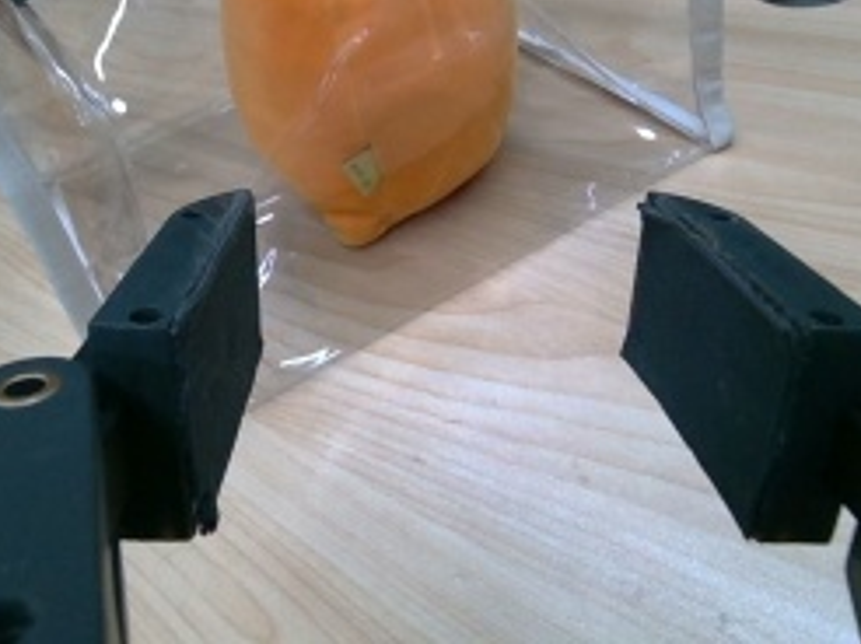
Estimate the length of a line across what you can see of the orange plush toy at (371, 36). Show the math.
Physical size ≈ 10.4 cm
Opposite edges: (222, 36), (516, 36)
Apparent size = 516 - 222 = 294 px
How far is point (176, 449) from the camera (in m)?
0.075
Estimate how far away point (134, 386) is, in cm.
7.3
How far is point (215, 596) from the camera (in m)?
0.207
